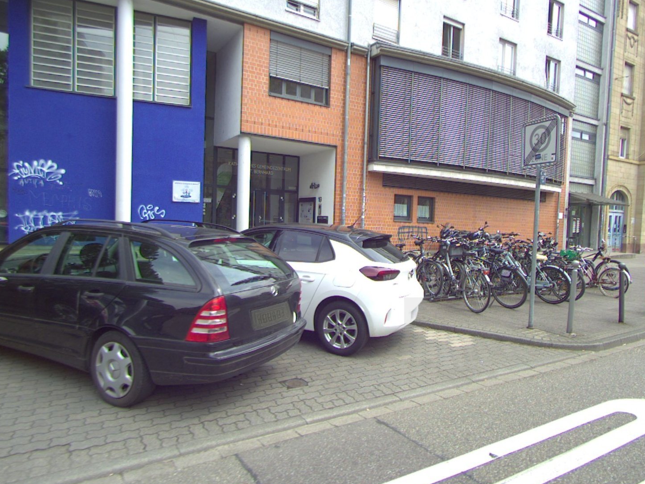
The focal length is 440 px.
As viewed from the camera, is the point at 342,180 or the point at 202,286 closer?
the point at 202,286

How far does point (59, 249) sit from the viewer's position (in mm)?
4229

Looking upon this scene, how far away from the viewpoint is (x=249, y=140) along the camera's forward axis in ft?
51.5

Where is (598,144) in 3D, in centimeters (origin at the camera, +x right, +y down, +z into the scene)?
(1579, -534, 2522)

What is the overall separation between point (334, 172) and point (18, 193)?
961 cm

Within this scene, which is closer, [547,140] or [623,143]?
[547,140]

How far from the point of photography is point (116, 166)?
39.7 ft

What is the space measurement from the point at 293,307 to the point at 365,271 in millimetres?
953

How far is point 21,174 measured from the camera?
11.8m

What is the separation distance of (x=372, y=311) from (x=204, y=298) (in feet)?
7.37

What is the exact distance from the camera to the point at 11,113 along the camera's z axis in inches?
458

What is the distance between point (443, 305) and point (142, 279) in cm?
556

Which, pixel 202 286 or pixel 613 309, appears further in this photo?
pixel 613 309

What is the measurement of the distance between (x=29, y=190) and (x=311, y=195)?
964cm

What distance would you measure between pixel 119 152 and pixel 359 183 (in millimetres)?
8184

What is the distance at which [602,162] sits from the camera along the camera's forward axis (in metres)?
25.6

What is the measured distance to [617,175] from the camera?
26.6 metres

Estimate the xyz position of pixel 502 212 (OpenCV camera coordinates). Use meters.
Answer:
(8.59, -1.35, 21.02)

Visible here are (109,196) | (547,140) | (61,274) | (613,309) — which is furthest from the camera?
(109,196)

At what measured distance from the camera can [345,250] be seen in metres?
5.17

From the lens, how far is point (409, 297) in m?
5.38

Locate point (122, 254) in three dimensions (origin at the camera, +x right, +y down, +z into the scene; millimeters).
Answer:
(-1697, 98, 3686)

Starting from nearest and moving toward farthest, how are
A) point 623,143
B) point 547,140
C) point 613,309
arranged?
point 547,140 < point 613,309 < point 623,143
